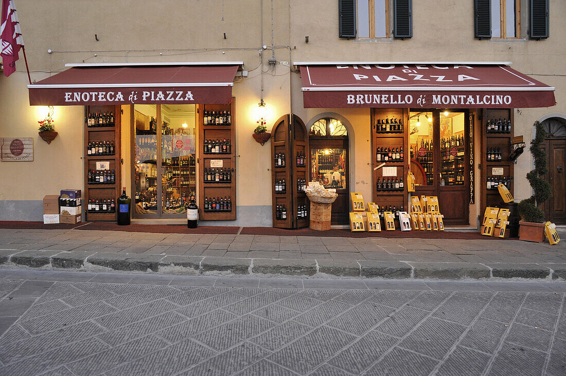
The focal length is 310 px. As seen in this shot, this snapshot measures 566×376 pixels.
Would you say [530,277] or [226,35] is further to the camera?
[226,35]

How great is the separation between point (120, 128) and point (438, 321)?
815 cm

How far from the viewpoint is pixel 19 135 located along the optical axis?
26.4 feet

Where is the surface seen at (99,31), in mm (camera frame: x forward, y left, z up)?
(8055, 4716, 4017)

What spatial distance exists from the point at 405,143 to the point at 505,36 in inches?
158

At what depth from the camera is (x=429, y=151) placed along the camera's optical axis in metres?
8.59

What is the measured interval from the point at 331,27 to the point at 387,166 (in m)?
3.87

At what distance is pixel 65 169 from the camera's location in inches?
317

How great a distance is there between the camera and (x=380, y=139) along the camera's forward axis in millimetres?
8062

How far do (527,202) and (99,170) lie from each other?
1008cm

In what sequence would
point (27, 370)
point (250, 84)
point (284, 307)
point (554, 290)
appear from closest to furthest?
point (27, 370) < point (284, 307) < point (554, 290) < point (250, 84)

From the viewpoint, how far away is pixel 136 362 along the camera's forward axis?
2.41 metres

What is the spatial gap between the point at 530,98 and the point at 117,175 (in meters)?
9.63

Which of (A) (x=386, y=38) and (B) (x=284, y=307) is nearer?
(B) (x=284, y=307)

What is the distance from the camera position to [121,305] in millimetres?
3520

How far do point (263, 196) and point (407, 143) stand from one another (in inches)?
154

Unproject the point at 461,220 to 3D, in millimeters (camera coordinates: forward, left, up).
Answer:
(8469, -4806, -867)

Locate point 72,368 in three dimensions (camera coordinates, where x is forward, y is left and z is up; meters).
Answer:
(2.32, 1.56, -1.33)

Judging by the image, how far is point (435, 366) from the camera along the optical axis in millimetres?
2414

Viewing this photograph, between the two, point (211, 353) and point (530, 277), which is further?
point (530, 277)

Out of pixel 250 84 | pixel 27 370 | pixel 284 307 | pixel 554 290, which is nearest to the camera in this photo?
pixel 27 370

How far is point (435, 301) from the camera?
3770mm

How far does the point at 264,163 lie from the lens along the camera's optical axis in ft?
26.1
